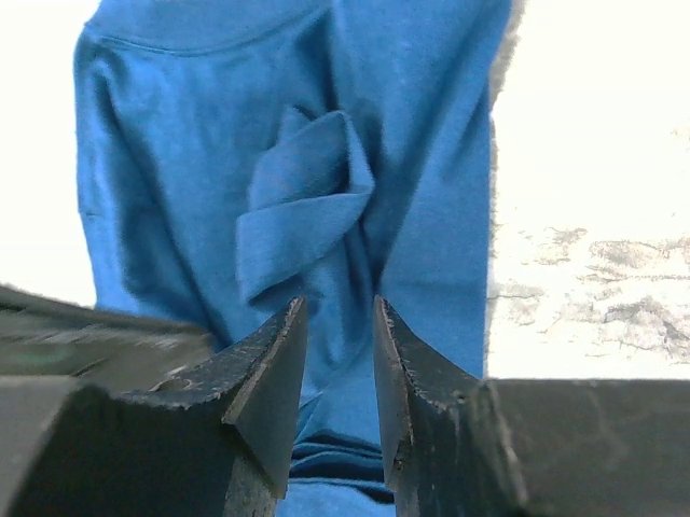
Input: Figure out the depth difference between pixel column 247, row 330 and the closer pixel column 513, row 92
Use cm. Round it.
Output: 9 cm.
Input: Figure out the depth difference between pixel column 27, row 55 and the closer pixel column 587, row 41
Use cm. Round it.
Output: 15 cm.
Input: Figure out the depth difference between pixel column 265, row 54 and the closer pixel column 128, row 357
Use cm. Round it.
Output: 3 cm.
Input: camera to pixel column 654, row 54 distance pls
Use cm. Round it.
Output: 13 cm.
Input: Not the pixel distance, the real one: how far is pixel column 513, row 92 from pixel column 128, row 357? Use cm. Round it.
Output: 17 cm.
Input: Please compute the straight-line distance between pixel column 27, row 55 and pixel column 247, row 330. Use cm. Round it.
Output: 24 cm.
